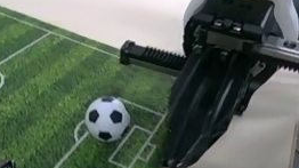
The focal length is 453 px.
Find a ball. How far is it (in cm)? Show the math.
Pixel: (108, 118)
Endpoints: (96, 98), (117, 140)
Size in pixels = sqrt((117 - 96)^2 + (140 - 98)^2) = 47 px
Real size ≈ 2.4 cm
Depth = focal length * real size / size in pixels = 453 * 2.4 / 47 = 23.1 cm
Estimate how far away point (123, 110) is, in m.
0.236
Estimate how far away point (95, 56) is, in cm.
30.9
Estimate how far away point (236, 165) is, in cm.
24.1
